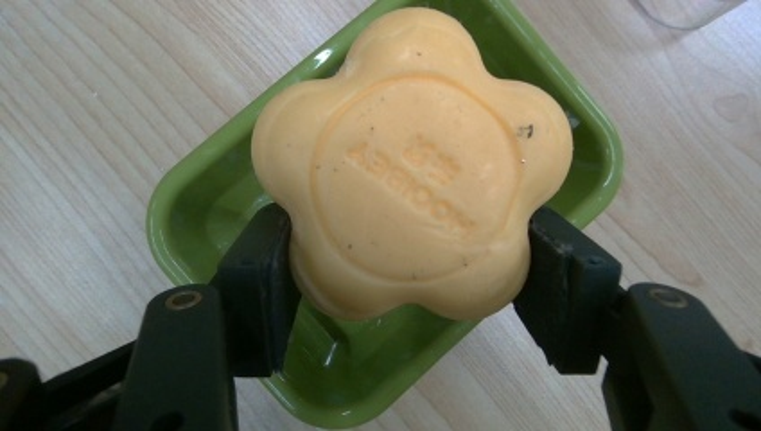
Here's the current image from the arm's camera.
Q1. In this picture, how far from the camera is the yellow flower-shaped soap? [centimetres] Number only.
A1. 6.7

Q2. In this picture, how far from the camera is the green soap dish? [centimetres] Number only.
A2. 13.3

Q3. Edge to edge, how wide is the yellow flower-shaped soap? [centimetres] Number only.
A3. 5.9

